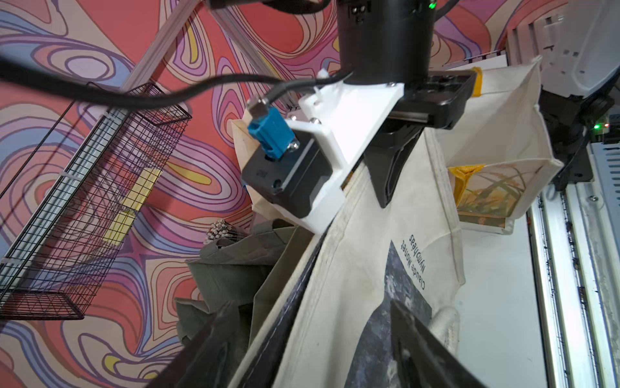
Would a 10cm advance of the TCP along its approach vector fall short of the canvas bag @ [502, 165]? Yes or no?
yes

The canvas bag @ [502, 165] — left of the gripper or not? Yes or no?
no

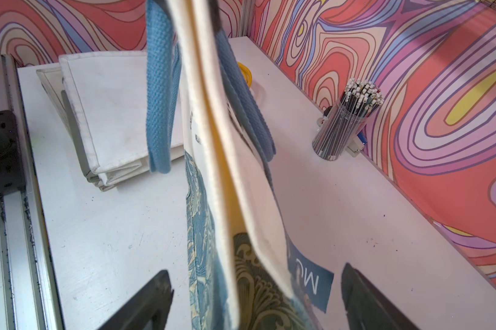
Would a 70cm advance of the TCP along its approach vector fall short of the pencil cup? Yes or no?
no

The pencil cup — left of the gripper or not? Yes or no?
no

